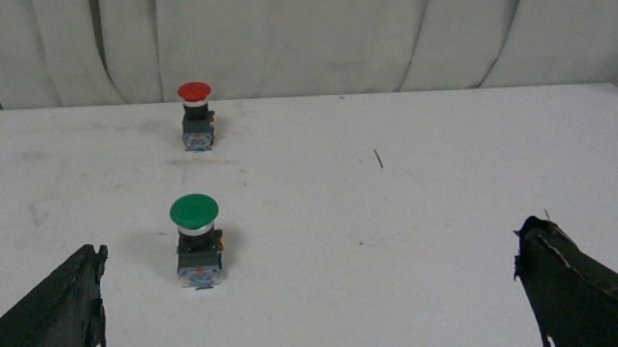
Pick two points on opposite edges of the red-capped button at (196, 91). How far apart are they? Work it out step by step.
Actual size ≈ 3.7 cm
Endpoints: (179, 94), (211, 90)
Apparent size = √((211 - 179)² + (94 - 90)²) = 32 px
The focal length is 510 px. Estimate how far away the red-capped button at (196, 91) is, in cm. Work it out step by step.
Depth = focal length · actual size / apparent size = 510 · 3.7 / 32 = 59.0 cm
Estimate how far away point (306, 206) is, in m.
0.520
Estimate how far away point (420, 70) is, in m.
0.701
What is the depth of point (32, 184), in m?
0.564
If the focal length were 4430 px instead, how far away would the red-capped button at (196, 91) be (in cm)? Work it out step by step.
Depth = focal length · actual size / apparent size = 4430 · 3.7 / 32 = 512.2 cm
